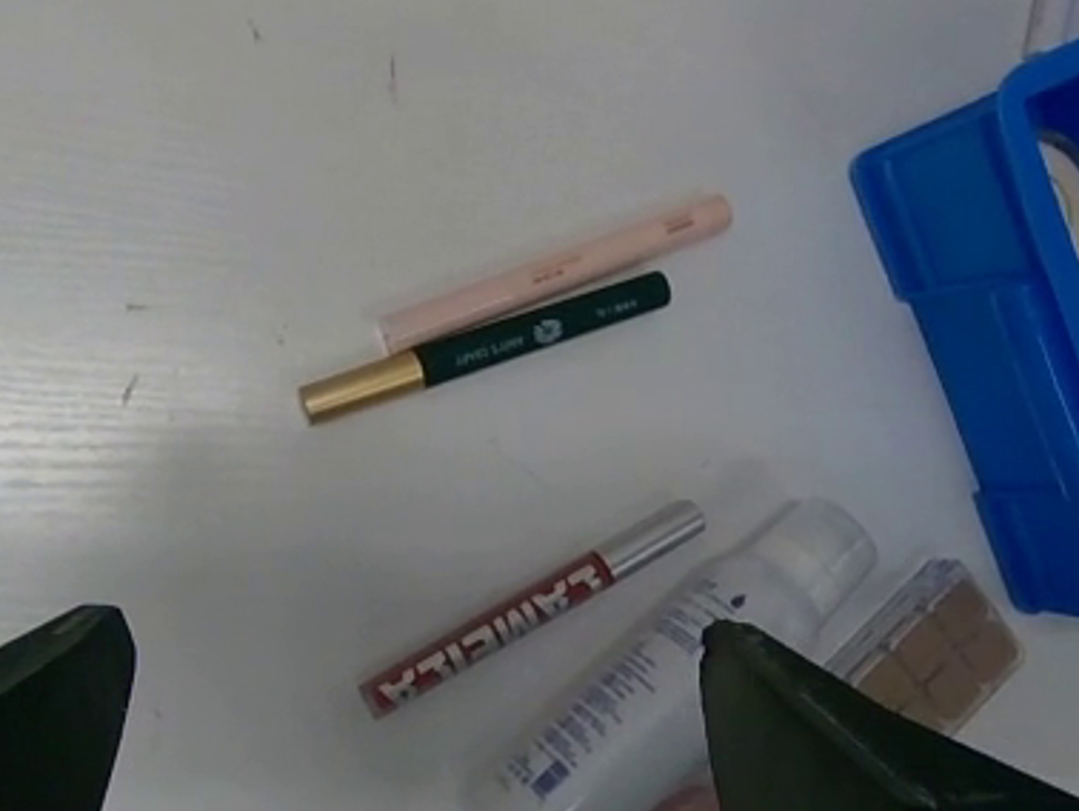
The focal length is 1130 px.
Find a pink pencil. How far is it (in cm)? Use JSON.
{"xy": [540, 281], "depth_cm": 37.2}
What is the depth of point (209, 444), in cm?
35.7
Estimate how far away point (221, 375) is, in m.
0.357
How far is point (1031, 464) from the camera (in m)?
0.391
